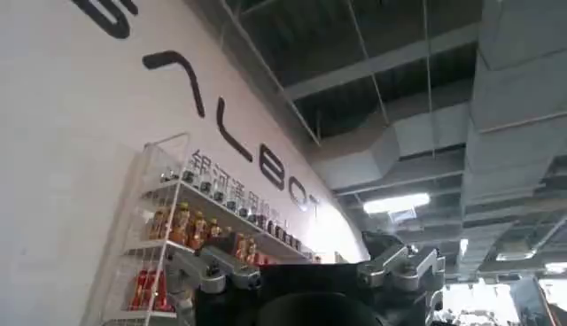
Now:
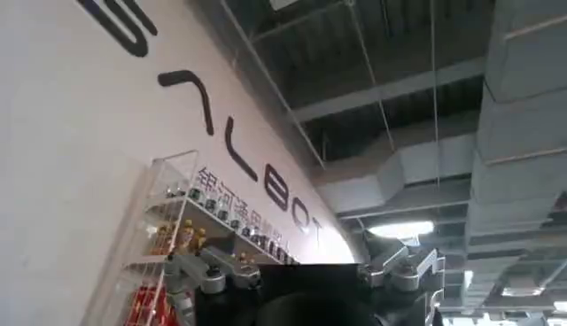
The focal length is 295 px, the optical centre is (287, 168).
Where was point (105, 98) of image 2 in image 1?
[89, 84]
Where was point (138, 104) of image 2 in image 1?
[124, 89]
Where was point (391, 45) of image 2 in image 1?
[382, 15]
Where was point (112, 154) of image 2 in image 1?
[101, 141]
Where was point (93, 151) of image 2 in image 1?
[81, 139]
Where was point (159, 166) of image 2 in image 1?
[150, 151]
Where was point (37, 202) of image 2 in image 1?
[28, 193]
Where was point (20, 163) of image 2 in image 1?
[5, 154]
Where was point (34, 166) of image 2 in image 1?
[21, 157]
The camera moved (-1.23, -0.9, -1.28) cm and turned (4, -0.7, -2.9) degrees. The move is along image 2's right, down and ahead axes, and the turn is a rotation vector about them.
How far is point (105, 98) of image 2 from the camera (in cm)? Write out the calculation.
Match in image 1: (89, 84)
Lens distortion: small
With the camera's turn undone = (89, 84) rotated by (-4, 0.7, 2.9) degrees = (102, 97)
Disparity in x = 102 - 105 = -3 px, too small to triangulate
Depth by eye: about 152.3 cm
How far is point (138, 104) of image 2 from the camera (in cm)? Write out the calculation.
Match in image 1: (124, 89)
Lens distortion: small
With the camera's turn undone = (124, 89) rotated by (-4, 0.7, 2.9) degrees = (135, 103)
Disparity in x = 135 - 138 = -3 px, too small to triangulate
Depth by eye: about 171.2 cm
